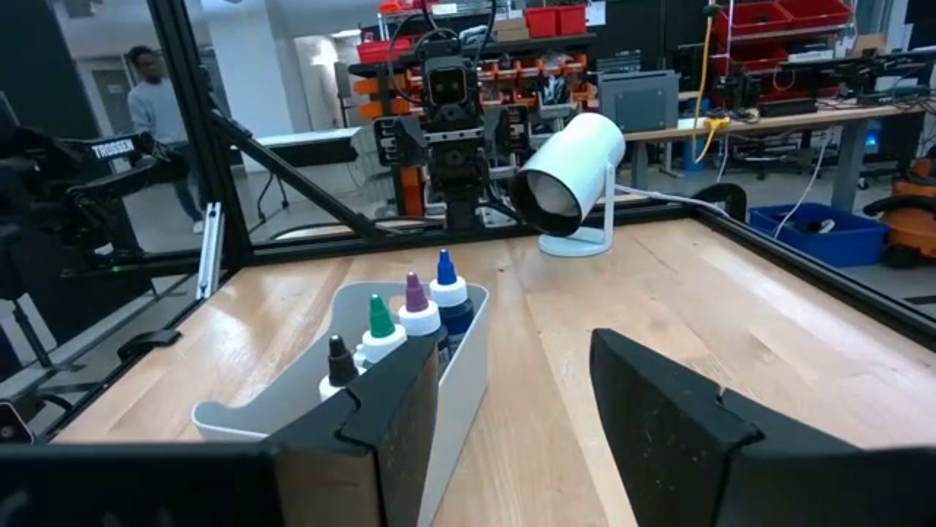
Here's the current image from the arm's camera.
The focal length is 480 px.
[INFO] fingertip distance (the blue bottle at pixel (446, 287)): 0.221 metres.
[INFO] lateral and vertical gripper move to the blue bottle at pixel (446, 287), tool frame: Left by 0.028 metres; down by 0.074 metres.
